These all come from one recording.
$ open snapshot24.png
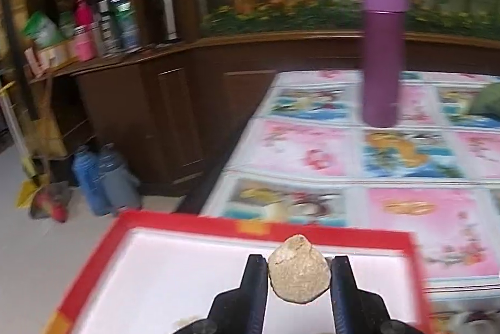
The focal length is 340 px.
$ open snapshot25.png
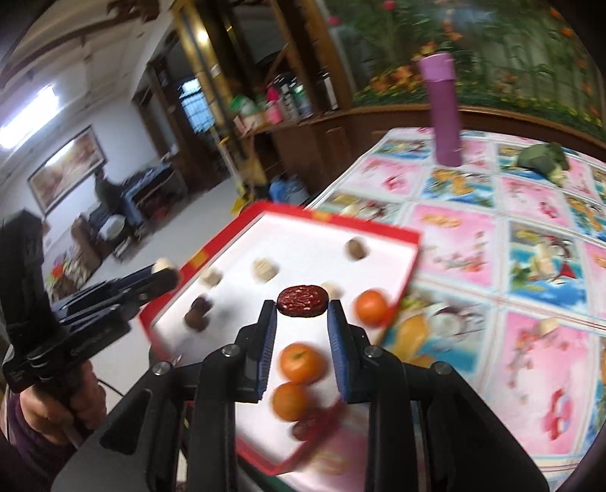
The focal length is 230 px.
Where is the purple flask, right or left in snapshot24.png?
Right
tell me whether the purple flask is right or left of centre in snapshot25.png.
Right
